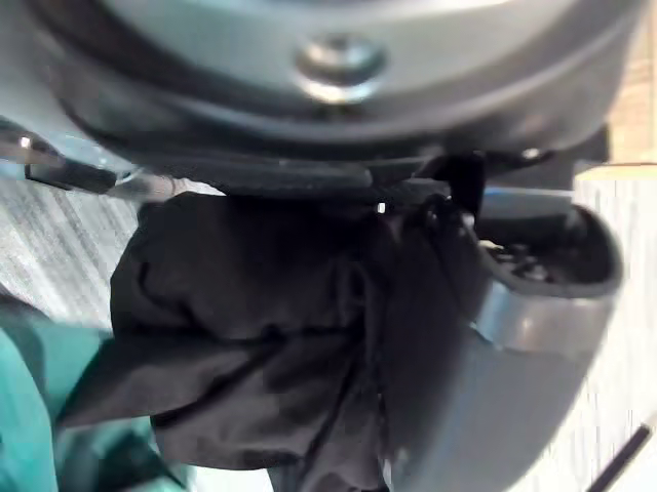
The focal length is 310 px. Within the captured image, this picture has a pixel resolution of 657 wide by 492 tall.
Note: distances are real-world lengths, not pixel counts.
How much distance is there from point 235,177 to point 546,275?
0.184ft

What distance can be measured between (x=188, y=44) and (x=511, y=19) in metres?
0.042

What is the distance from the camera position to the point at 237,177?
6.2 cm

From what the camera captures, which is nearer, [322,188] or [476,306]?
[476,306]

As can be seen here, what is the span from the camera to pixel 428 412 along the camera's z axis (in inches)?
1.73

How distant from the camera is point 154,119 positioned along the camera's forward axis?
0.154ft

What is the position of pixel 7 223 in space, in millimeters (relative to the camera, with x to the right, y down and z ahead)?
(-646, -77, 579)

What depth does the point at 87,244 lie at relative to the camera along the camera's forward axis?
0.636 meters

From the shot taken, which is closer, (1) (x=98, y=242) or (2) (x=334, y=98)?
(2) (x=334, y=98)

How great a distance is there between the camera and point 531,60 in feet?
0.126

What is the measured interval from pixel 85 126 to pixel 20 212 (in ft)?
2.593

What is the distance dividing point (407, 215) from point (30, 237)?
2.718 feet

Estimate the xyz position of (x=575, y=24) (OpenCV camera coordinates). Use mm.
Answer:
(29, -30, 37)

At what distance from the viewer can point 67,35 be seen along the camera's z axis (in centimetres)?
3.7

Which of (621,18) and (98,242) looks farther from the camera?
(98,242)

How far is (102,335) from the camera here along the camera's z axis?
10.0 centimetres

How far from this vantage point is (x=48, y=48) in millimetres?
39

